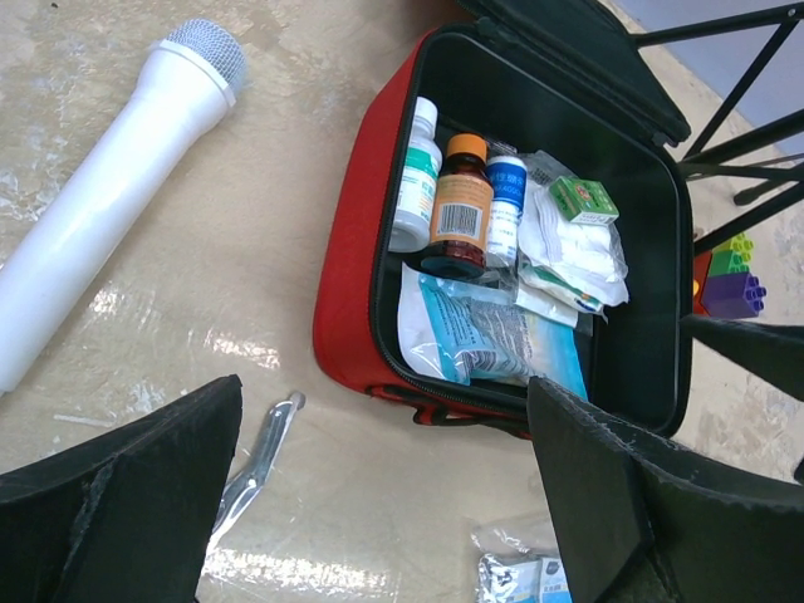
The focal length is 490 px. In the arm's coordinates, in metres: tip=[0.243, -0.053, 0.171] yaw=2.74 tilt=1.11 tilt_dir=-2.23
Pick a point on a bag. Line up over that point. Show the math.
Bag: at (545, 74)
Spot straight below the gripper: (265, 396)
Error right in the picture ~ 0.154 m
Error up in the picture ~ 0.213 m
Picture right, in the arm's axes = (cos(yaw), sin(yaw)) = (cos(2.74), sin(2.74)) = (-0.920, 0.391)
Picture up, in the arm's axes = (-sin(yaw), cos(yaw)) = (-0.391, -0.920)
Move = error right * picture right + error up * picture up = 0.154 * (-0.920, 0.391) + 0.213 * (-0.391, -0.920) = (-0.225, -0.136) m
Target = tip + move = (0.243, -0.053) + (-0.225, -0.136) = (0.018, -0.189) m
Length of the move = sqrt((-0.225)**2 + (-0.136)**2) = 0.263 m
Lined up already (within 0.02 m)? 0.263 >= 0.02, so no
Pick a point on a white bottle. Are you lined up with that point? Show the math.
White bottle: at (422, 160)
Spot straight below the gripper: (265, 396)
Error right in the picture ~ 0.076 m
Error up in the picture ~ 0.144 m
Picture right, in the arm's axes = (cos(yaw), sin(yaw)) = (cos(2.74), sin(2.74)) = (-0.920, 0.391)
Picture up, in the arm's axes = (-sin(yaw), cos(yaw)) = (-0.391, -0.920)
Move = error right * picture right + error up * picture up = 0.076 * (-0.920, 0.391) + 0.144 * (-0.391, -0.920) = (-0.126, -0.103) m
Target = tip + move = (0.243, -0.053) + (-0.126, -0.103) = (0.117, -0.156) m
Length of the move = sqrt((-0.126)**2 + (-0.103)**2) = 0.163 m
Lined up (within 0.02 m)? 0.163 >= 0.02, so no
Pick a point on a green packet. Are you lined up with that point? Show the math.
Green packet: at (584, 201)
Spot straight below the gripper: (265, 396)
Error right in the picture ~ 0.217 m
Error up in the picture ~ 0.147 m
Picture right, in the arm's axes = (cos(yaw), sin(yaw)) = (cos(2.74), sin(2.74)) = (-0.920, 0.391)
Picture up, in the arm's axes = (-sin(yaw), cos(yaw)) = (-0.391, -0.920)
Move = error right * picture right + error up * picture up = 0.217 * (-0.920, 0.391) + 0.147 * (-0.391, -0.920) = (-0.257, -0.050) m
Target = tip + move = (0.243, -0.053) + (-0.257, -0.050) = (-0.014, -0.103) m
Length of the move = sqrt((-0.257)**2 + (-0.050)**2) = 0.262 m
Lined up (within 0.02 m)? 0.262 >= 0.02, so no
